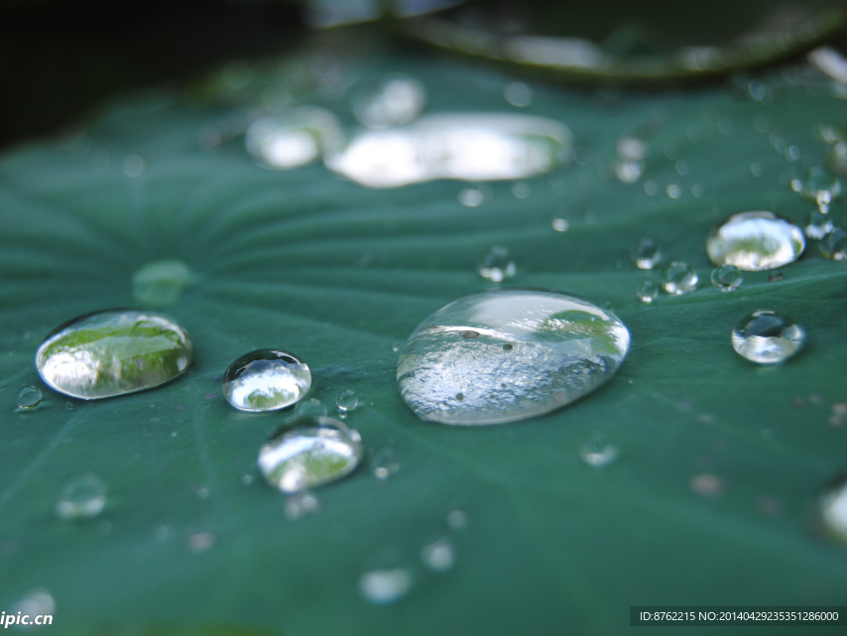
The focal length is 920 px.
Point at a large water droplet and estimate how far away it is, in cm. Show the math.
Position in the image: (453, 150)
Endpoints: (325, 162), (571, 139)
Size in the image = √((571 − 325)² + (162 − 139)²) = 247 px
True size ≈ 3.1 cm
Distance = focal length × true size ÷ size in the image = 920 × 3.1 ÷ 247 = 11.5 cm
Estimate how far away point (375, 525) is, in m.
0.06
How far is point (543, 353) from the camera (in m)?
0.07
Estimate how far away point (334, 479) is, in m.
0.06
